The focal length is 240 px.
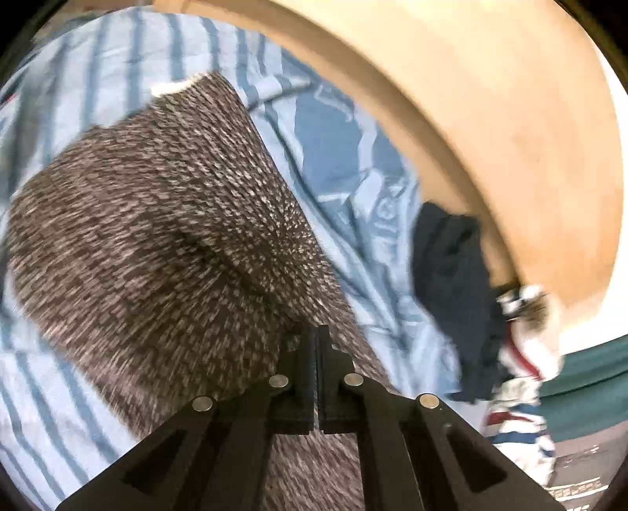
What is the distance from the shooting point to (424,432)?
0.169ft

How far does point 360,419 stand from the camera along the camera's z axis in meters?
0.062

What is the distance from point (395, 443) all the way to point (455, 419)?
2.3 centimetres

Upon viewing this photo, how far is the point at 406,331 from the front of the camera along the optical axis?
9.12 inches

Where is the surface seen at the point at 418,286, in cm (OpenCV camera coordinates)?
(11.5, 2.4, 24.2)

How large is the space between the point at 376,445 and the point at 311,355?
0.158 ft

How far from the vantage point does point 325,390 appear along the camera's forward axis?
75 millimetres

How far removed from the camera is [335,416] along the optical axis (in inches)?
2.54

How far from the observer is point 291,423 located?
0.063 metres

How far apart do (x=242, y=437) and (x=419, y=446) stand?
50 millimetres

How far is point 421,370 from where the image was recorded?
23.8cm

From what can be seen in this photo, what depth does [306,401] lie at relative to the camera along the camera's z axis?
0.069m

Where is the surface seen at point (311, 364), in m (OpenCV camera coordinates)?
(0.000, 0.038, 0.087)

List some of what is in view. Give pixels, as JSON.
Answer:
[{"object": "brown-and-white knit sweater", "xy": [156, 244]}, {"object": "dark navy garment", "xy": [451, 283]}, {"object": "blue striped sheet", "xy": [59, 393]}]
